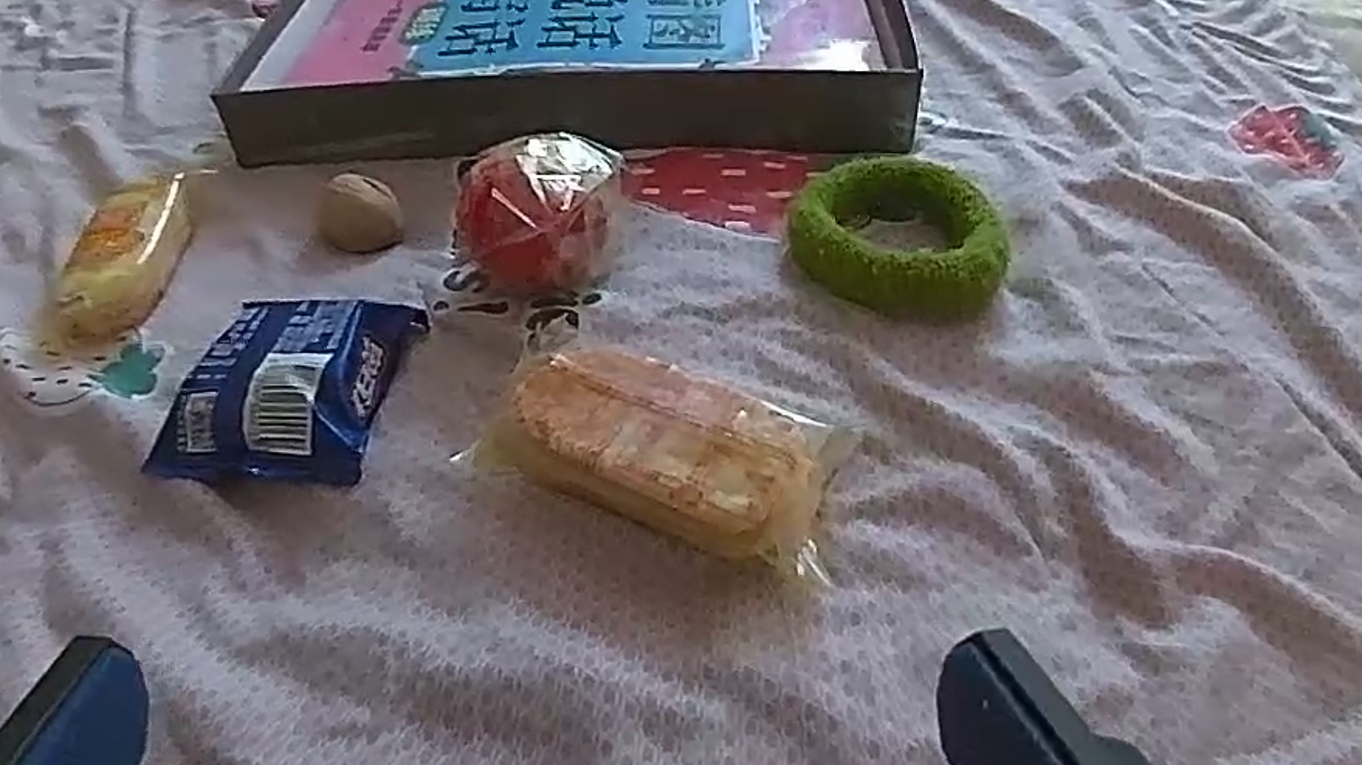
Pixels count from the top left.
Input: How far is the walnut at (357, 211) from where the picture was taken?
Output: It's 35.4 cm away.
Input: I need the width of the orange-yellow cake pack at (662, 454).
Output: I'd estimate 4.0 cm.
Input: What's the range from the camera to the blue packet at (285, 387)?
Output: It's roughly 26.8 cm from the lens.
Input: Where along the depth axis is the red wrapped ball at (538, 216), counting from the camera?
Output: Somewhere near 28.3 cm.
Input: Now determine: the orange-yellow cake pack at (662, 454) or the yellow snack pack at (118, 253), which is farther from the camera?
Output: My answer is the yellow snack pack.
